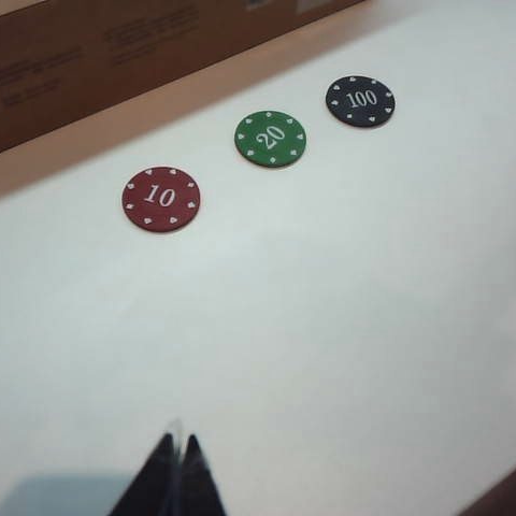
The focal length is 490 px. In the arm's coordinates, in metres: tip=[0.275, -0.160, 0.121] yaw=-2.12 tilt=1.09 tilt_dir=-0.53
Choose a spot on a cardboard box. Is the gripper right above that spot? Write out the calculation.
Cardboard box: at (33, 75)
Going straight down, the gripper lands at: (205, 513)
Offset right in the image ~ -0.085 m
Offset up in the image ~ 0.177 m
Image right, in the arm's axes = (cos(yaw), sin(yaw)) = (cos(-2.12), sin(-2.12)) = (-0.522, -0.853)
Image up, in the arm's axes = (-sin(yaw), cos(yaw)) = (0.853, -0.522)
Move = offset right * image right + offset up * image up = -0.085 * (-0.522, -0.853) + 0.177 * (0.853, -0.522) = (0.195, -0.020) m
New position = tip + move = (0.275, -0.160) + (0.195, -0.020) = (0.470, -0.180) m
Distance to move = sqrt(0.195**2 + (-0.020)**2) = 0.196 m
Lined up (within 0.02 m)? 0.196 >= 0.02, so no
